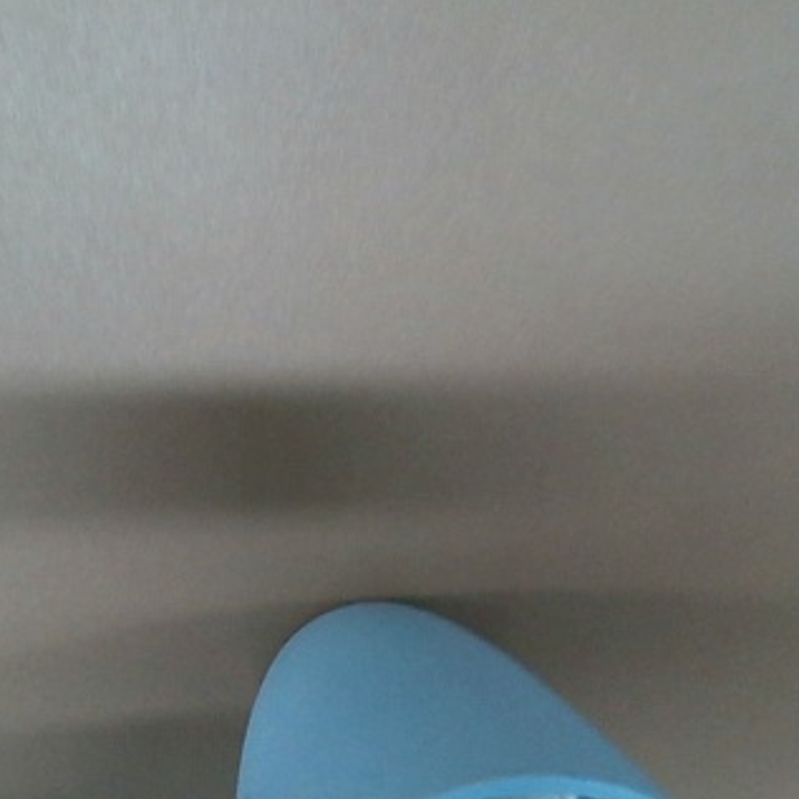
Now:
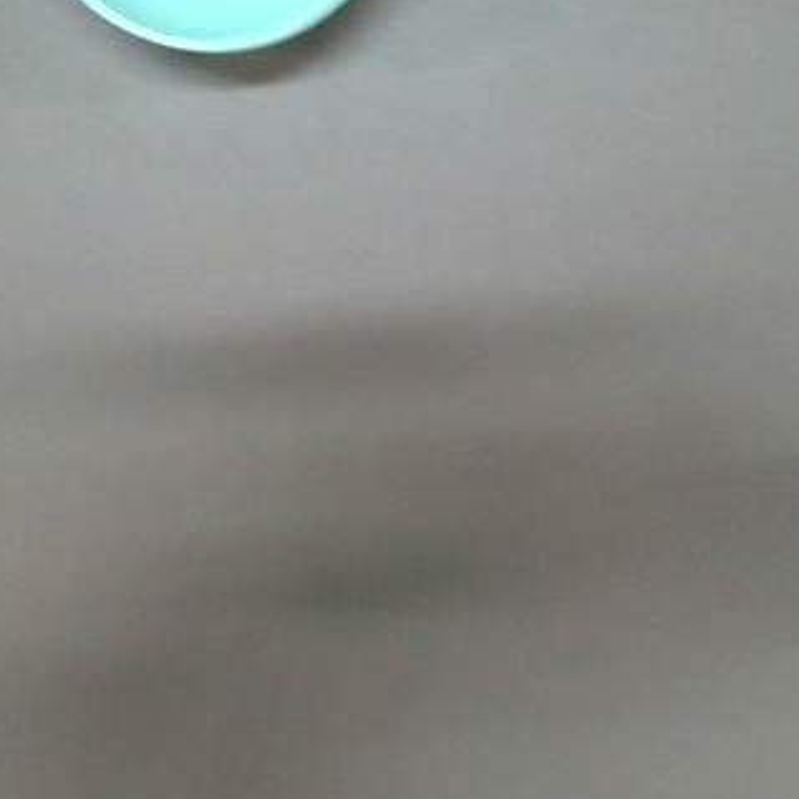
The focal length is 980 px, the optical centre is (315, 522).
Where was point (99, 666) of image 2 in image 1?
out of view
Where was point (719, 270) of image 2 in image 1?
out of view
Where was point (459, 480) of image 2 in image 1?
out of view
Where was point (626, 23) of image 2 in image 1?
out of view
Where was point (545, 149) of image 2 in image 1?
out of view
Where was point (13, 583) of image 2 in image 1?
out of view
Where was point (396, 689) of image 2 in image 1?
out of view
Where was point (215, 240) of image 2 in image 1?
out of view
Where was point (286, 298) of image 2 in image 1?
out of view
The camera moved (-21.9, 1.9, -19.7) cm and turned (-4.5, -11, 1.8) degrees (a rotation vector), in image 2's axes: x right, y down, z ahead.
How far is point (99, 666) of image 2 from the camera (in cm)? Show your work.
Same point in image 1: out of view, so can't triangulate
Depth ≈ 46.8 cm
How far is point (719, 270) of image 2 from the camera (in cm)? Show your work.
Same point in image 1: out of view, so can't triangulate
Depth ≈ 39.8 cm
